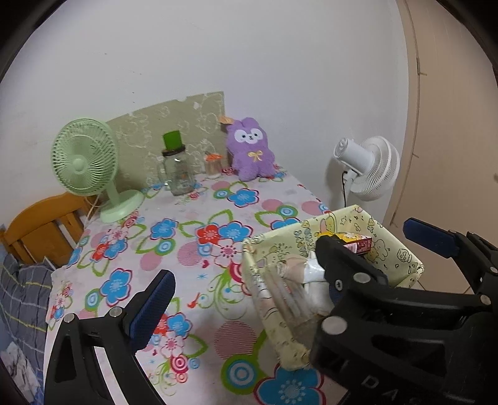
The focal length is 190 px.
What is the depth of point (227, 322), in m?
0.24
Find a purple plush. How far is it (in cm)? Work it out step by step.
Pixel: (246, 141)
Endpoints: (231, 154), (267, 144)
Apparent span = √((267 - 231)² + (154 - 144)²) = 37 px
Real span ≈ 11.7 cm
Distance = focal length × real span / apparent span = 190 × 11.7 / 37 = 60.1 cm
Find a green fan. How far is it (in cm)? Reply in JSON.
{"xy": [97, 162], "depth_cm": 34.2}
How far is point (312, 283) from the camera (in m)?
0.22
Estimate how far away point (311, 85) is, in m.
0.59
